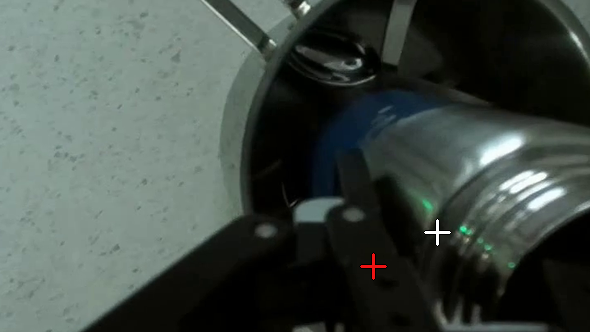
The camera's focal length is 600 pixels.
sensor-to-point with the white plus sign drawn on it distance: 0.142 m
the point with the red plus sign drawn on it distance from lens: 0.107 m
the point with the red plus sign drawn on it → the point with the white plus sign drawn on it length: 0.040 m
